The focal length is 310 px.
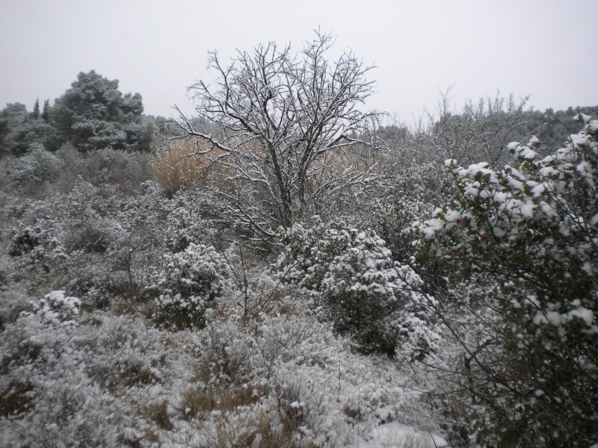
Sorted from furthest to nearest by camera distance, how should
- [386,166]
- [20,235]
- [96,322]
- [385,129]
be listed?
[385,129] → [386,166] → [20,235] → [96,322]

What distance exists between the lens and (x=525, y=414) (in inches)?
69.8

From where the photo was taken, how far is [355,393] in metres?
3.01

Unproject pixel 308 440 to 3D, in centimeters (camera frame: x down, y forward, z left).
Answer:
(169, 241, -7)

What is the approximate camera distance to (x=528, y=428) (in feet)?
5.91

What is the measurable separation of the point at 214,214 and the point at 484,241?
7.55 m

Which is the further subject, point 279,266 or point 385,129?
point 385,129

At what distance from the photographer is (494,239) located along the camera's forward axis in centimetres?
195

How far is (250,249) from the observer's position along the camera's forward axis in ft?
25.8

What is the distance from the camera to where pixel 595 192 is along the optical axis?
1.80m

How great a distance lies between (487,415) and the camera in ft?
7.64

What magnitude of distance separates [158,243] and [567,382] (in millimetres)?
7179

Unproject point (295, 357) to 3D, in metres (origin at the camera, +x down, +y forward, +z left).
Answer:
(1.53, 3.53, 0.04)

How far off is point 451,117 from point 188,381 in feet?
55.7

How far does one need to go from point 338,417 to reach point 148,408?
164cm

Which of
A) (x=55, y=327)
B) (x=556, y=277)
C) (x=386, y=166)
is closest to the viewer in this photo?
(x=556, y=277)

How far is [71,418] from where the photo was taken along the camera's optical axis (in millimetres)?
2283

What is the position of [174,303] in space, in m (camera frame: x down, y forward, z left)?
(1.18, 4.57, 1.84)

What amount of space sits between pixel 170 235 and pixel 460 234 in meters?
6.29

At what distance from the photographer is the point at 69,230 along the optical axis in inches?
293

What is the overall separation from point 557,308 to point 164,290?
15.4 feet

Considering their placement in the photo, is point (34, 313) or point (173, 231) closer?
point (34, 313)

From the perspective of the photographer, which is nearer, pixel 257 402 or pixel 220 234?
pixel 257 402
